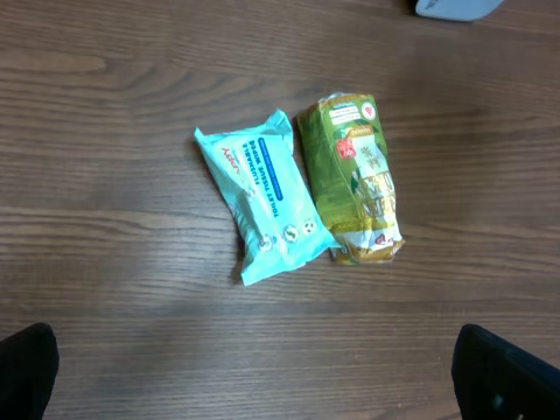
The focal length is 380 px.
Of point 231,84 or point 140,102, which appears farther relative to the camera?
point 231,84

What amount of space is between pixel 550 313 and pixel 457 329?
0.369 feet

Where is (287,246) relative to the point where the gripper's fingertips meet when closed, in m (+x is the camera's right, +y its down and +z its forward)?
(0.014, -0.006, 0.193)

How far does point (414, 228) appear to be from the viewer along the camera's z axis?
0.36m

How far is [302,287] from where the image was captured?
31.9cm

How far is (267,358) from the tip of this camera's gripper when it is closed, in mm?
224

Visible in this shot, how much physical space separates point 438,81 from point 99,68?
32.0 cm

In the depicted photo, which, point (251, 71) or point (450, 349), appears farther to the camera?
point (450, 349)

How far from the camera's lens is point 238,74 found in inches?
12.83

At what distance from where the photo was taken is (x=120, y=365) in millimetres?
267

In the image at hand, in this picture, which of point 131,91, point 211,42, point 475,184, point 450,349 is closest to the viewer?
point 131,91

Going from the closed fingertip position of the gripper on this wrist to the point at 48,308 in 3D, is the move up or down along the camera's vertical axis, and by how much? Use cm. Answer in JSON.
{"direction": "down", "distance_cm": 3.6}

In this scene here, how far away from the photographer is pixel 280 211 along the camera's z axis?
28.7 cm

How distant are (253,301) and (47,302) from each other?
153 mm

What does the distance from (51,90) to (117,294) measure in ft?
0.54

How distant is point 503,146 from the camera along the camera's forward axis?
41.0 centimetres

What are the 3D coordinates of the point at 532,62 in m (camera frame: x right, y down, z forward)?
(0.278, -0.163, 0.440)

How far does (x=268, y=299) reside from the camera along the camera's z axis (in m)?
0.31

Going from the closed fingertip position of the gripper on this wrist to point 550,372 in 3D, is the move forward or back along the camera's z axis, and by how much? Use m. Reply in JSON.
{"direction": "back", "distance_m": 0.022}

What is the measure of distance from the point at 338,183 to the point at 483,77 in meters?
0.23

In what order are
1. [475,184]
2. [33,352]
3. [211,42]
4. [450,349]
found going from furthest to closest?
[475,184], [450,349], [211,42], [33,352]

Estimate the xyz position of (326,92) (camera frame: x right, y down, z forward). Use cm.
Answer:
(4.1, -10.7, 35.1)

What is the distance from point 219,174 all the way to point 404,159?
183mm

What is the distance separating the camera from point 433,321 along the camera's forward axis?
0.35 meters

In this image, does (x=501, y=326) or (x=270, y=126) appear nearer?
(x=270, y=126)

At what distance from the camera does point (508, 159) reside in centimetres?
40.9

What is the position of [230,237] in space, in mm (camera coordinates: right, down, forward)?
(-40, 22, 305)
